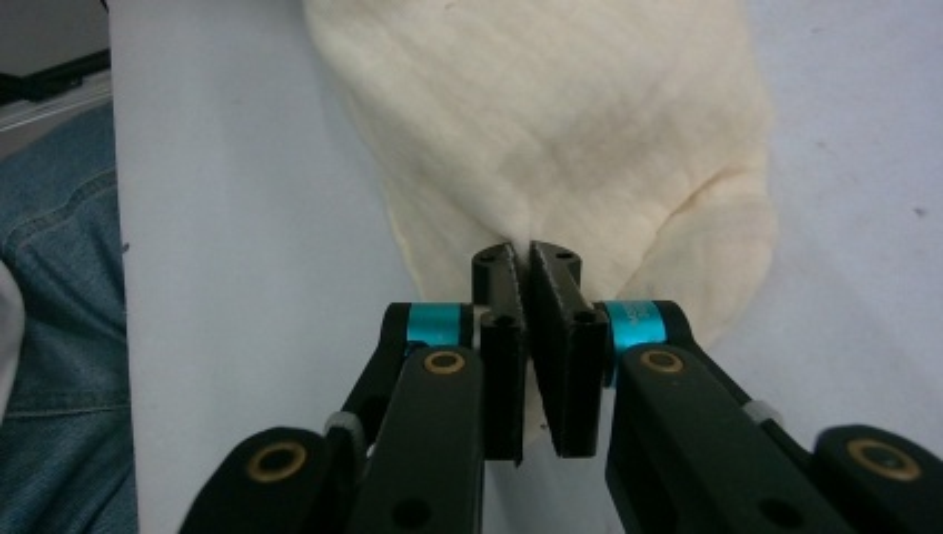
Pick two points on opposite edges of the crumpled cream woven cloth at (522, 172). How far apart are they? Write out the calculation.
True size ≈ 10.2 cm
Opposite edges: (383, 172), (766, 172)
Size in pixels = 766 - 383 = 383 px
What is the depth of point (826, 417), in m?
0.10
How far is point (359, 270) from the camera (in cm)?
13.0
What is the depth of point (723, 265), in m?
0.10
